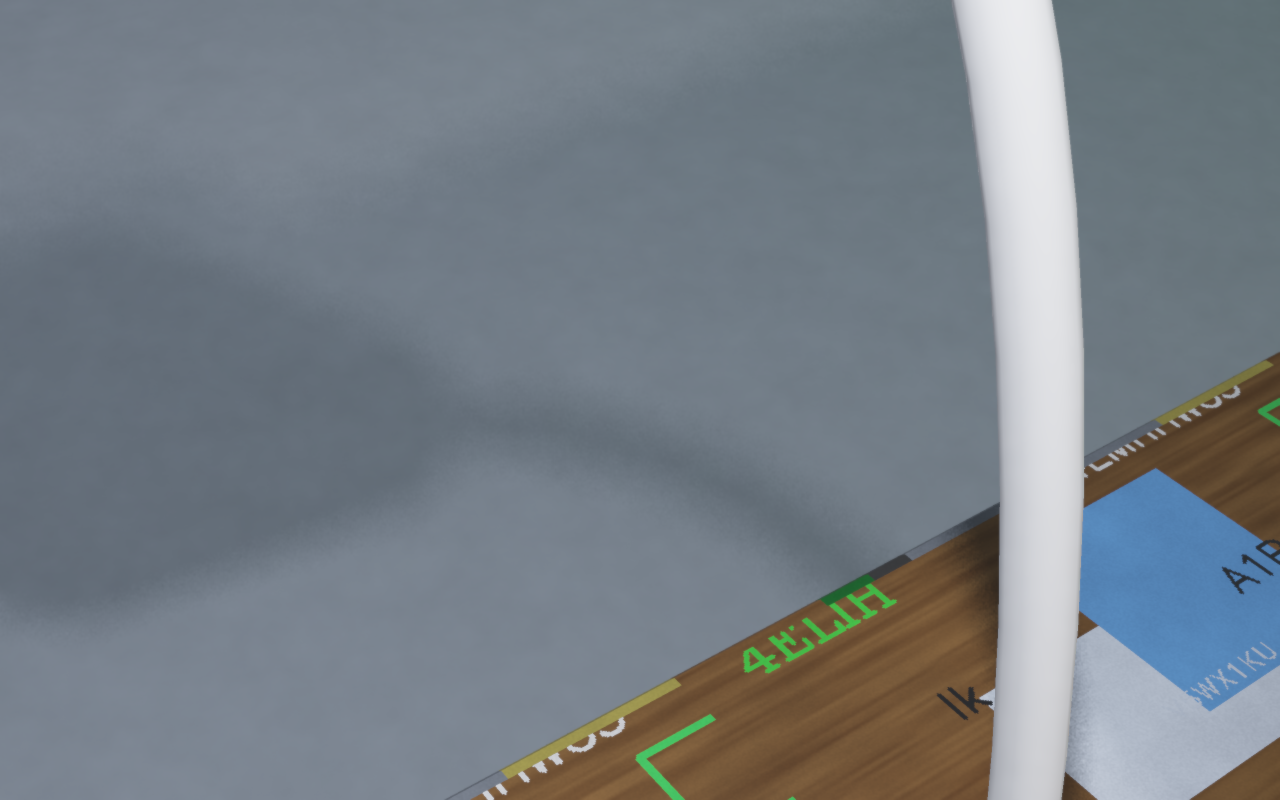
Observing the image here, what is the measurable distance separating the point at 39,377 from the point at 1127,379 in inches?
38.45

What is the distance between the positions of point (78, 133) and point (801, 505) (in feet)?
3.134

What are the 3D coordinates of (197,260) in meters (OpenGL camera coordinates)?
(-0.433, 0.136, -1.754)

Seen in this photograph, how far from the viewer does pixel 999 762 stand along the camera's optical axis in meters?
0.303

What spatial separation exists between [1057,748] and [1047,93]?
0.118 meters

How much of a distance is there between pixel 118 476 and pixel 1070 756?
3.800ft

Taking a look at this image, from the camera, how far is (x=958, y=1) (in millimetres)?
229

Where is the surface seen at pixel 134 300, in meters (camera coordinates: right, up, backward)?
(-0.479, 0.094, -1.699)

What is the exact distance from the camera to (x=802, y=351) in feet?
5.401

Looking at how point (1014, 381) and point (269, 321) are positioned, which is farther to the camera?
point (269, 321)

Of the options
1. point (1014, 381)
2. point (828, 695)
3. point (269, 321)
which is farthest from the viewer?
point (269, 321)

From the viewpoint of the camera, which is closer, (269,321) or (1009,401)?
(1009,401)

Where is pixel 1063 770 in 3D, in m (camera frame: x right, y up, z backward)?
(0.072, -0.063, -0.304)

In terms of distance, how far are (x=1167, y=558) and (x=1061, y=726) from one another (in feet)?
0.856

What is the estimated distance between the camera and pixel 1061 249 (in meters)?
0.244

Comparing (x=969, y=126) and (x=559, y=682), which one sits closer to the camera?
(x=559, y=682)

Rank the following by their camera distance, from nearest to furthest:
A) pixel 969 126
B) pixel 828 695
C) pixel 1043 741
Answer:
pixel 1043 741 < pixel 828 695 < pixel 969 126

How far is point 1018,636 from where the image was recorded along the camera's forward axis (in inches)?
11.15

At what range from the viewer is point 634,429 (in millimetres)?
1554

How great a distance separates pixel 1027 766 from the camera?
298mm

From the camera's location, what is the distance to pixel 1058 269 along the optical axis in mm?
245

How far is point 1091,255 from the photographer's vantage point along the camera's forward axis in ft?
5.833

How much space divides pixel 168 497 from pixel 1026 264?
51.67 inches
